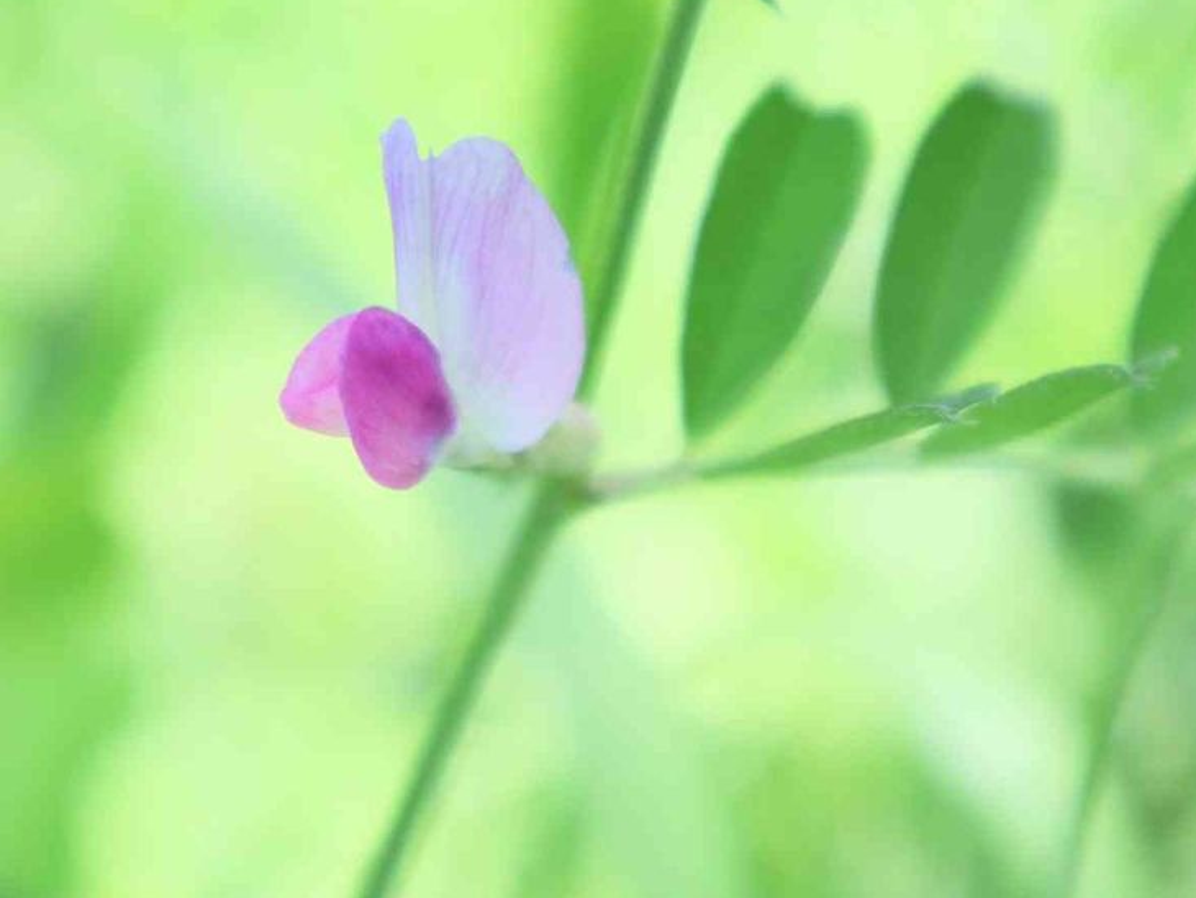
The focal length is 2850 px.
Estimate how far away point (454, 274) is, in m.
0.128
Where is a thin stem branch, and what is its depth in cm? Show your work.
Position in the image: (854, 467)
Edges: (588, 482), (1139, 462)
Span in the image = √((1139 - 588)² + (482 - 462)²) = 551 px
Physical span ≈ 2.8 cm
Depth = focal length × physical span / span in the image = 2850 × 2.8 / 551 = 14.5 cm
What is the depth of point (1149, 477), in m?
0.155
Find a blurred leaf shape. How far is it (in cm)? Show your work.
Position in the image: (764, 248)
Edges: (695, 435), (813, 110)
Span in the image = √((813 - 695)² + (435 - 110)²) = 346 px
Physical span ≈ 1.8 cm
Depth = focal length × physical span / span in the image = 2850 × 1.8 / 346 = 14.8 cm
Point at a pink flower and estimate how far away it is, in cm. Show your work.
Position in the image: (451, 323)
Edges: (389, 484), (513, 153)
Span in the image = √((513 - 389)² + (484 - 153)²) = 353 px
Physical span ≈ 1.6 cm
Depth = focal length × physical span / span in the image = 2850 × 1.6 / 353 = 12.9 cm
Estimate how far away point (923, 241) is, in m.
0.156
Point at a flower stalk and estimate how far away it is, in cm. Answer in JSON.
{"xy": [464, 689], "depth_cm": 15.1}
